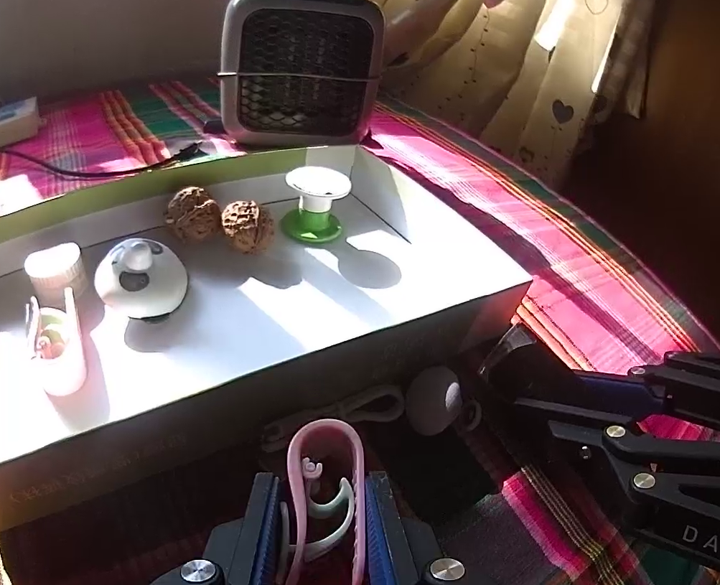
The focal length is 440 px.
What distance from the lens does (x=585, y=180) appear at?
93.3 centimetres

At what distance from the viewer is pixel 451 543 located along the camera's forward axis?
5.14 inches

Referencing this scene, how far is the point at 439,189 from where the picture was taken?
13.30 inches

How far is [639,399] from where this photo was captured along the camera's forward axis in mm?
152

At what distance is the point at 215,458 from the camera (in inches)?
5.40

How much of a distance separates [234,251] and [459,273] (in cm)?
11.8

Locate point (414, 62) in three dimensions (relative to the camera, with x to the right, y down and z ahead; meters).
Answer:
(0.087, -0.352, 0.604)

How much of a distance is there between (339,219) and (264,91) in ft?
0.409

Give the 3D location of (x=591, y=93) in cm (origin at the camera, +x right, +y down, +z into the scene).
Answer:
(47.7, -42.9, 76.2)

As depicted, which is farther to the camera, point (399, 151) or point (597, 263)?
point (399, 151)

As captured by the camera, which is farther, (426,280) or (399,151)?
(399,151)

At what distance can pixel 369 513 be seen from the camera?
94mm

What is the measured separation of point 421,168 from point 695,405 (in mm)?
279

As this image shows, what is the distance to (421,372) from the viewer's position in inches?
7.12

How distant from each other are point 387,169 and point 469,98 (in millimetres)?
592

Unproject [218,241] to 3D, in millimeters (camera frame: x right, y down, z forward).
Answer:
(-74, -29, 225)

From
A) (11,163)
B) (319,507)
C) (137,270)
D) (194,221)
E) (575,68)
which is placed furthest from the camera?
(575,68)

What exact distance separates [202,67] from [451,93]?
436 mm

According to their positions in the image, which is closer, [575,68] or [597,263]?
[597,263]

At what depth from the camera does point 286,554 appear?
9.2 centimetres

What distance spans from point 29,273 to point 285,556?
0.538ft

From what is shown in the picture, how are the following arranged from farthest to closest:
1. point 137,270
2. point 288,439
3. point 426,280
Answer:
point 426,280 > point 137,270 > point 288,439

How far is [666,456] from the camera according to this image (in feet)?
0.352
